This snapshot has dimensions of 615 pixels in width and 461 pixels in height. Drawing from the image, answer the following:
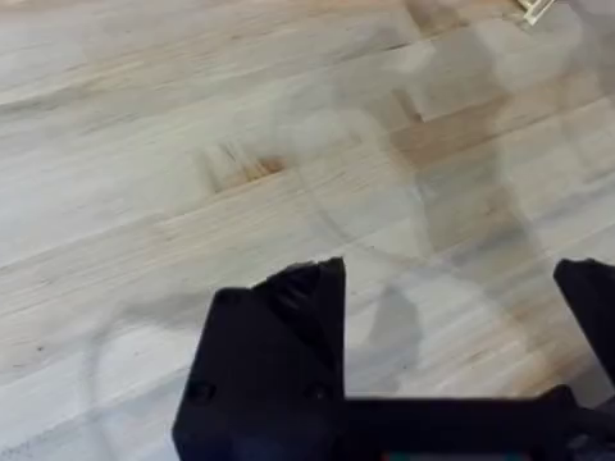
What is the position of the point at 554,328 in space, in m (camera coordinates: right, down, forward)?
(0.268, 0.107, 0.487)

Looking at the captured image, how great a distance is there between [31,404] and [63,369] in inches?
1.32

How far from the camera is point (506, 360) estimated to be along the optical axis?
0.471 meters

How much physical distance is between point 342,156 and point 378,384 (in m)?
0.230

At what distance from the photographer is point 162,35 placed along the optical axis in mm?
471

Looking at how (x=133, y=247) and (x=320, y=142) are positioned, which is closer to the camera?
(x=133, y=247)

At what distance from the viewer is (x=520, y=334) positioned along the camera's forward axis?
0.479m

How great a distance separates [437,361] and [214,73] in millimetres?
363

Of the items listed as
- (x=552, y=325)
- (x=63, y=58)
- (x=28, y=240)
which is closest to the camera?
(x=28, y=240)

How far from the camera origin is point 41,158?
430 mm

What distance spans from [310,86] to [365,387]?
0.308 meters

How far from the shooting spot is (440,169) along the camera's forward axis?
498 millimetres

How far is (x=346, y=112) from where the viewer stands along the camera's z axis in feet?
1.610

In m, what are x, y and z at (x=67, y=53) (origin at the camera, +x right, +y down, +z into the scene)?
(-0.220, -0.164, 0.451)

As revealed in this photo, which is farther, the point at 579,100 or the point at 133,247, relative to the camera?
the point at 579,100

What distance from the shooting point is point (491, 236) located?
494mm

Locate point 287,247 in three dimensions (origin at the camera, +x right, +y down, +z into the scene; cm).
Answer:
(-1.9, 1.7, 45.3)

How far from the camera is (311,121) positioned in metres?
0.481

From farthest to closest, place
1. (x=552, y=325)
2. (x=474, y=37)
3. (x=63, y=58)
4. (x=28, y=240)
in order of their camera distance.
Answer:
(x=474, y=37)
(x=552, y=325)
(x=63, y=58)
(x=28, y=240)

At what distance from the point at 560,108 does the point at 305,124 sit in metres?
0.315

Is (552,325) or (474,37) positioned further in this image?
(474,37)

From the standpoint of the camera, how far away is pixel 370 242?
1.537 feet
